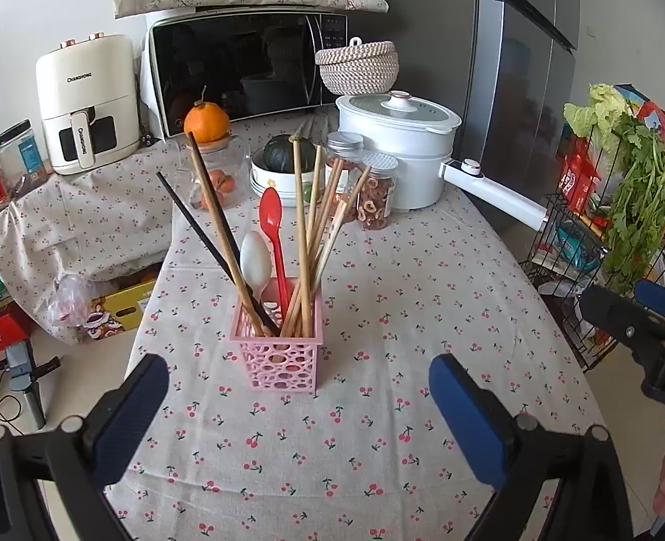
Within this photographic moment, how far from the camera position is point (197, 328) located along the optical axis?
1.166 ft

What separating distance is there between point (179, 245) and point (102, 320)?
1.295 feet

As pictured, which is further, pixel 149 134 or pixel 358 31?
pixel 358 31

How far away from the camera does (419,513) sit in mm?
212

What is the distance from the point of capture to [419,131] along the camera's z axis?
44.2cm

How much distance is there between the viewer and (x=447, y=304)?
0.412 m

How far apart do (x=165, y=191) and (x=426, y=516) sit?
0.746m

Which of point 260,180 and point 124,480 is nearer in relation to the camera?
point 124,480

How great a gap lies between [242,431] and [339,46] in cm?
77.5

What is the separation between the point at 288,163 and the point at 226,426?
1.386 ft

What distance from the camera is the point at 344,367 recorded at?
33.4 centimetres

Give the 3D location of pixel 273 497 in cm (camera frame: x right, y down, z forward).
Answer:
(-4.6, 20.4, 22.1)

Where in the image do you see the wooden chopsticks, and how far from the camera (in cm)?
[310,233], 26.5 cm

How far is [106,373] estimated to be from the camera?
0.579 meters

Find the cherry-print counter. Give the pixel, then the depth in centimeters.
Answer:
(362, 457), 25.8 centimeters

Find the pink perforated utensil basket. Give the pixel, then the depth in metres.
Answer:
(281, 356), 0.263 metres

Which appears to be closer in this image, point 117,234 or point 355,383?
point 355,383

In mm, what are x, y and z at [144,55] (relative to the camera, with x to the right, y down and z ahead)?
(-364, -440, 430)

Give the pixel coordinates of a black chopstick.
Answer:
(204,236)

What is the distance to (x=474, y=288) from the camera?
1.427ft

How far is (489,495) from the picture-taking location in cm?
21.6
